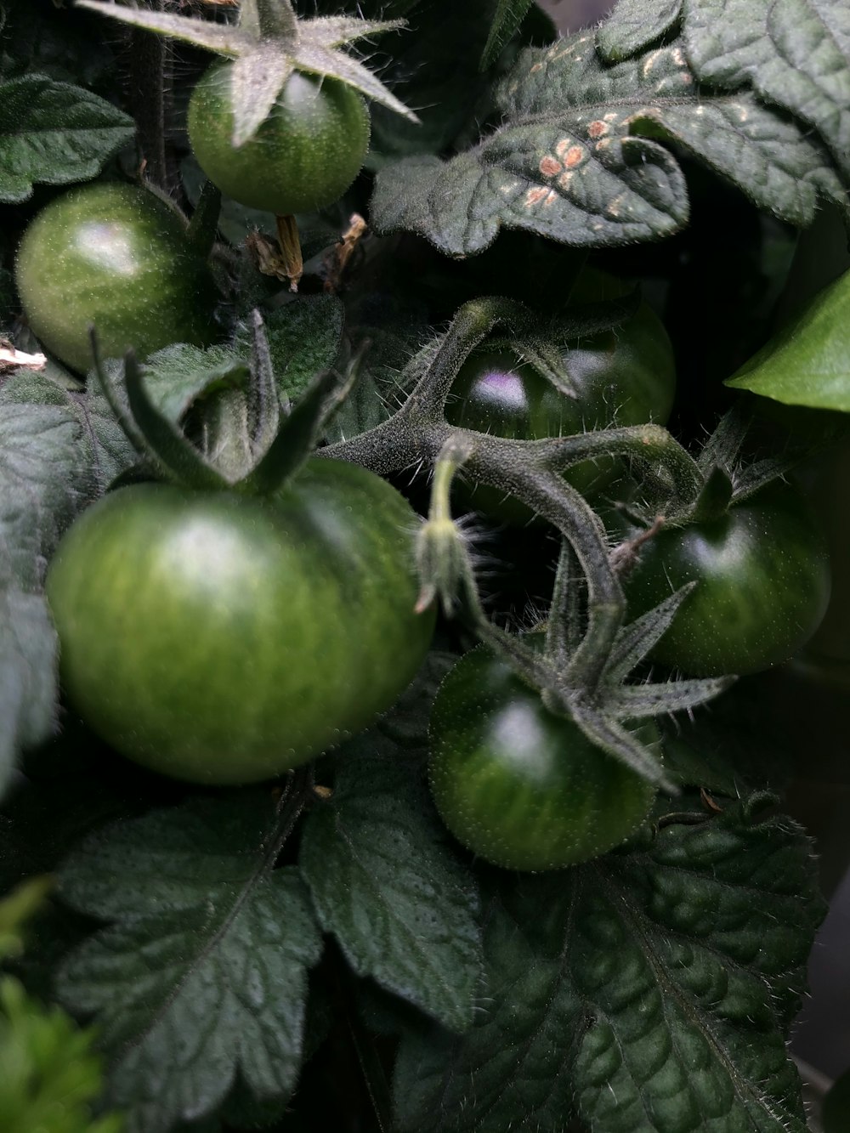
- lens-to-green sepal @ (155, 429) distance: 6 inches
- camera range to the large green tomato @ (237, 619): 6 inches
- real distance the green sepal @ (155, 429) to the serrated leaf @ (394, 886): 3 inches
